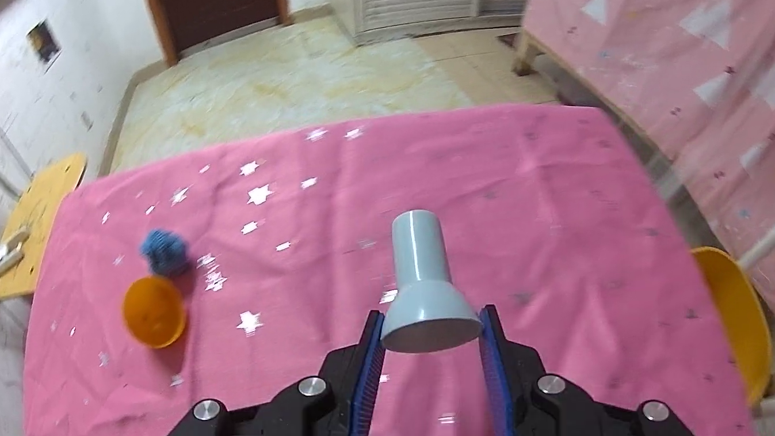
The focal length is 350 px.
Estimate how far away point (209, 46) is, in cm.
176.2
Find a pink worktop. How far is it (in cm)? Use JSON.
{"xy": [573, 254], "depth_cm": 22.7}
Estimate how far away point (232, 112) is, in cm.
140.6
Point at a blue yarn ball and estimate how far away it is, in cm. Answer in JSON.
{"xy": [165, 249], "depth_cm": 17.5}
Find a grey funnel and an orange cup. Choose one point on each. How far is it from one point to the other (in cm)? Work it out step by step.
Grey funnel: at (423, 284), depth: about 11.1 cm
Orange cup: at (154, 313), depth: about 15.8 cm
Offset across the image: about 16.5 cm
Depth offset = 15.8 - 11.1 = 4.7 cm
Straight-line distance = sqrt(offset across the image^2 + depth offset^2) = sqrt(16.5^2 + 4.7^2) = 17.2 cm
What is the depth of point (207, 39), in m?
1.729
